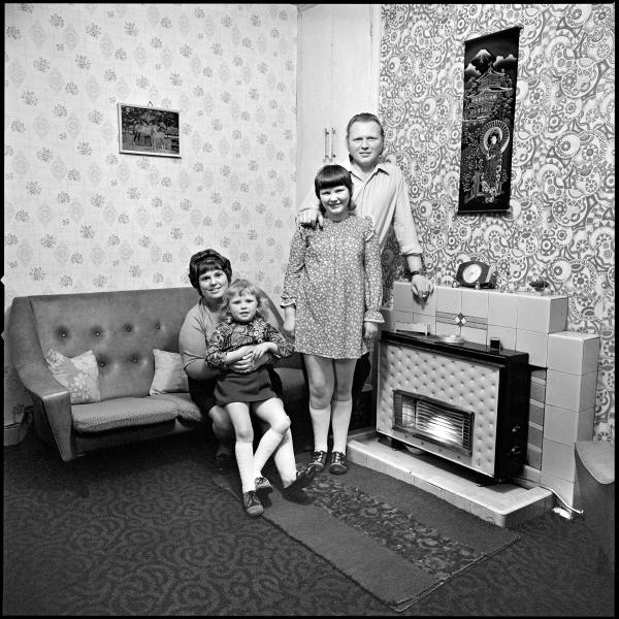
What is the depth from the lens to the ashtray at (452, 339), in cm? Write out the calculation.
Edge pixels: (441, 339), (463, 339)
Real span across the view ≈ 10.7 cm
Span in the image = 463 - 441 = 22 px
Focal length ≈ 600 px
Depth = focal length * real span / span in the image = 600 * 10.7 / 22 = 291.8 cm
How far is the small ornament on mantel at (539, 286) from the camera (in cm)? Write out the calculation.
Edge pixels: (529, 284), (550, 284)
Real span across the view ≈ 9.6 cm
Span in the image = 550 - 529 = 21 px
Depth = focal length * real span / span in the image = 600 * 9.6 / 21 = 274.3 cm
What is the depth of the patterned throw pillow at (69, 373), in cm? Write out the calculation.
Edge pixels: (85, 351), (85, 403)
Real span across the view ≈ 25.8 cm
Span in the image = 403 - 351 = 52 px
Depth = focal length * real span / span in the image = 600 * 25.8 / 52 = 297.7 cm
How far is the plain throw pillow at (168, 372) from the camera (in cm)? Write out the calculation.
Edge pixels: (163, 350), (163, 394)
Real span across the view ≈ 23.4 cm
Span in the image = 394 - 350 = 44 px
Depth = focal length * real span / span in the image = 600 * 23.4 / 44 = 319.1 cm
